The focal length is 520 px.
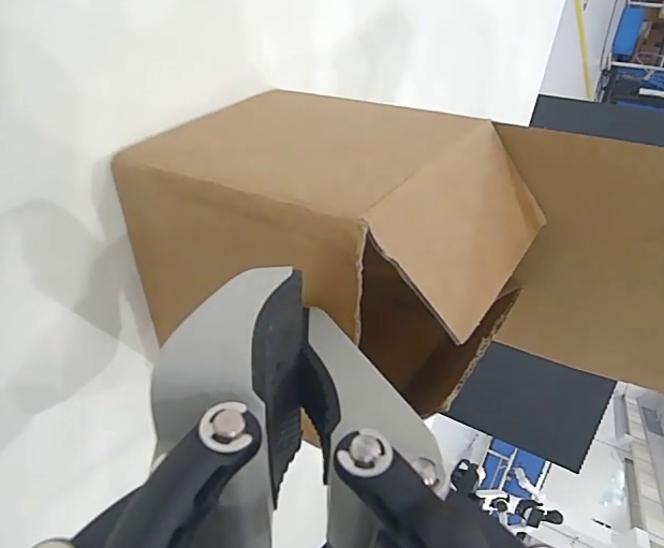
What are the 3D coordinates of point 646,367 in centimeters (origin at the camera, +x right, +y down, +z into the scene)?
(10.9, 3.2, 17.9)

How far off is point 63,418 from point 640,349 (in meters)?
0.193

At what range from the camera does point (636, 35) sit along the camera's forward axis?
6.320 metres

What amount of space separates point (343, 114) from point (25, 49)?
93mm

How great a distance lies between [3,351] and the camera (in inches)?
5.11

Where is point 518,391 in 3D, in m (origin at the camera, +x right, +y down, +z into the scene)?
(0.406, 0.257, 1.123)

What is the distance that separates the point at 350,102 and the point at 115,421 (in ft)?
0.454

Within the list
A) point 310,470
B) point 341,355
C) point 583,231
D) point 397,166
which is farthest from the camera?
point 310,470

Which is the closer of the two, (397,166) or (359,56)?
(397,166)

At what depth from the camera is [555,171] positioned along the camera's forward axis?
0.544 feet

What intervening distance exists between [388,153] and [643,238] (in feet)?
0.278

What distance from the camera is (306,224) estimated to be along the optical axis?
118 millimetres

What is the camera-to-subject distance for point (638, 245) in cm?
16.3

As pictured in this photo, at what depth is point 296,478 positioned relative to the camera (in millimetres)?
326

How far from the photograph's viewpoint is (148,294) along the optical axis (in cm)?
16.9

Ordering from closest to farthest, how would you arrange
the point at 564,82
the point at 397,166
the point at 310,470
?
the point at 397,166, the point at 310,470, the point at 564,82

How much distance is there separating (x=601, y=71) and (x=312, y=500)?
7105 millimetres

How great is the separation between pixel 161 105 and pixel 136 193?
1.20 inches

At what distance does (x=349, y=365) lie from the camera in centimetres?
10.4

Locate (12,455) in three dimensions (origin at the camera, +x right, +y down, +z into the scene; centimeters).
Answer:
(-9.4, 5.3, 13.9)

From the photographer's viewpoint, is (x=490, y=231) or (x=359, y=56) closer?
(x=490, y=231)

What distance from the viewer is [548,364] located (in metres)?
1.096

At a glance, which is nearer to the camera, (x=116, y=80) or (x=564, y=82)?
(x=116, y=80)
